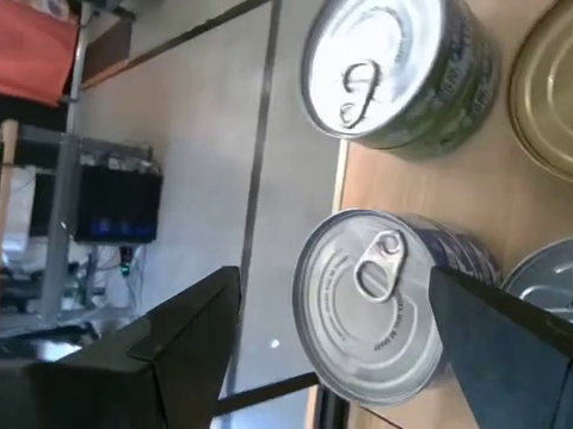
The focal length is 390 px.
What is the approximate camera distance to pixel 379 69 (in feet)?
0.56

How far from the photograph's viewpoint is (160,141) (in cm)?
273.1

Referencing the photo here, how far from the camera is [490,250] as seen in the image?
0.18 meters

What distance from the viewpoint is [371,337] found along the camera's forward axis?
15.9 cm

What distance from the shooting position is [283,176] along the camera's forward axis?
5.727 ft

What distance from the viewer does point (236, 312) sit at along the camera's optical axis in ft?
0.34

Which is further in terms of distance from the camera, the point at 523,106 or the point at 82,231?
the point at 82,231

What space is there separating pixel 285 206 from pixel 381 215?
5.126 ft

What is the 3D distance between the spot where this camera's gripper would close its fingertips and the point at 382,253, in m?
0.06

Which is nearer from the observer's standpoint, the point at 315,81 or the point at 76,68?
the point at 315,81

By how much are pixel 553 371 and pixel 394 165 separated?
0.602 ft

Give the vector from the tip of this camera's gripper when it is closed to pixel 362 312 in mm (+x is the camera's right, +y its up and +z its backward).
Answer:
(17, -22, -56)

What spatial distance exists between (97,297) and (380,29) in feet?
10.75

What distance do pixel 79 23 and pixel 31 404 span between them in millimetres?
4919

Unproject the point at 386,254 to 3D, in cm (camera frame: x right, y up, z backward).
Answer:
(4.1, -1.7, -15.8)

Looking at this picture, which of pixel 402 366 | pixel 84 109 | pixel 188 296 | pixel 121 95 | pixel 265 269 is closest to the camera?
pixel 188 296

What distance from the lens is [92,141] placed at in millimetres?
2566

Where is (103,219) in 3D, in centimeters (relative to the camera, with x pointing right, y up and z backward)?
(-111.3, -3.3, -240.0)

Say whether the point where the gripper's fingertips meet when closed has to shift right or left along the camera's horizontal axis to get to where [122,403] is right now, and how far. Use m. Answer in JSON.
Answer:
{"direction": "left", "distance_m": 0.036}

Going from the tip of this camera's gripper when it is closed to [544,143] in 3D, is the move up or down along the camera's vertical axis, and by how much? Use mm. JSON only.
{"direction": "up", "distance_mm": 49}

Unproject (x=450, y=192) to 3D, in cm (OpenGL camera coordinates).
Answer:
(8.8, 1.2, -20.4)

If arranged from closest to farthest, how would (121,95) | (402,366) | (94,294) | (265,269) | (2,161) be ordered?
(402,366) < (265,269) < (2,161) < (94,294) < (121,95)

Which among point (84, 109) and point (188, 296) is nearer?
point (188, 296)

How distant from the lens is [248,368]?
1.82m

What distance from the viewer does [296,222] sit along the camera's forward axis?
166.0 cm

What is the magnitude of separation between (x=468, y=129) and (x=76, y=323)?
3.18 m

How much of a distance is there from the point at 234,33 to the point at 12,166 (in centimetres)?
147.4
